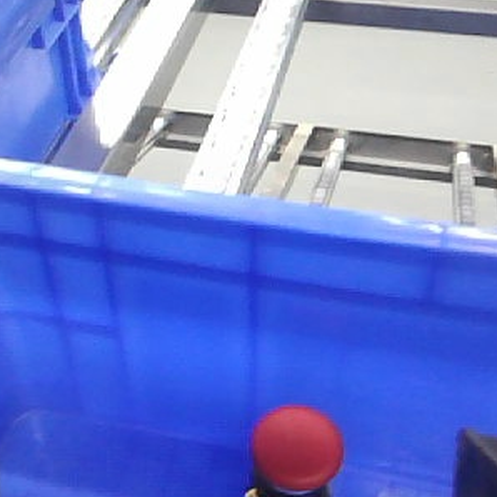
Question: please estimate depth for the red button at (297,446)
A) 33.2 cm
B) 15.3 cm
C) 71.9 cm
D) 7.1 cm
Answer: A

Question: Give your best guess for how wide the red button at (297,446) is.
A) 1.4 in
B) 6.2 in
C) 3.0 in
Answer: A

